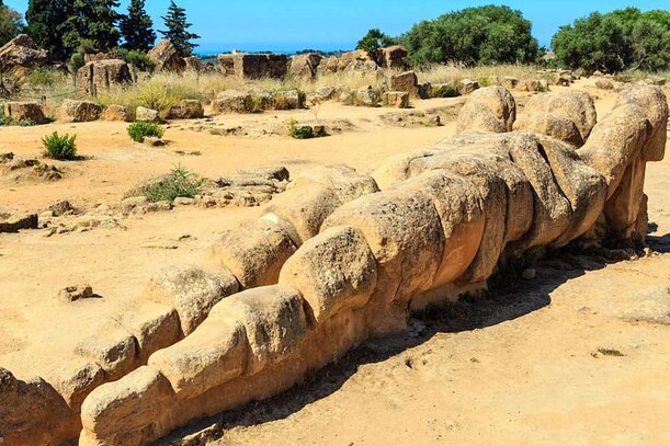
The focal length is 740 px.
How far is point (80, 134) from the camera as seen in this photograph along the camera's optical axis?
16.2 m

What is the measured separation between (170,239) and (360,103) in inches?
532

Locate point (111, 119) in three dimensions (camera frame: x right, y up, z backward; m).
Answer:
(-5.42, 2.50, -18.11)

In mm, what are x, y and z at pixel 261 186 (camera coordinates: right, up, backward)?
(-1180, 582, -11971)

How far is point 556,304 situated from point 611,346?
1.00m

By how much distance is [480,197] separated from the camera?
255 inches

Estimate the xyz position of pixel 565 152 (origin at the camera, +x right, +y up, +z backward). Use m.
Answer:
(2.47, 0.75, -7.92)

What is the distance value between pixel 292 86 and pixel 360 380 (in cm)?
1842

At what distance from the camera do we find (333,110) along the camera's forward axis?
21.2 m

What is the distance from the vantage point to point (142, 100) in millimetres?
18935

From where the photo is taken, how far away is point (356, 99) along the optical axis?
72.5 feet

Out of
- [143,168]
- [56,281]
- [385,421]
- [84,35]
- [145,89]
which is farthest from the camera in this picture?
[84,35]

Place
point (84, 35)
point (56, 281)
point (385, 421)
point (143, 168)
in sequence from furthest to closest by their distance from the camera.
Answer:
point (84, 35)
point (143, 168)
point (56, 281)
point (385, 421)

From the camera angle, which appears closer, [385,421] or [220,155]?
[385,421]

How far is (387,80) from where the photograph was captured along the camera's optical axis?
77.4 ft

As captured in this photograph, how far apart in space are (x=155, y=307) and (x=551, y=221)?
406 cm

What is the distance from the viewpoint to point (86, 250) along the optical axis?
9.00 meters

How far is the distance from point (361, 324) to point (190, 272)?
1.49 m

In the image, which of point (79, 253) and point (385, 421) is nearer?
point (385, 421)

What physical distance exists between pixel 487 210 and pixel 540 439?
228 cm

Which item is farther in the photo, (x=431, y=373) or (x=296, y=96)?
(x=296, y=96)

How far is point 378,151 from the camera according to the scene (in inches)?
628

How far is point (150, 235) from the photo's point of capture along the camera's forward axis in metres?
9.63
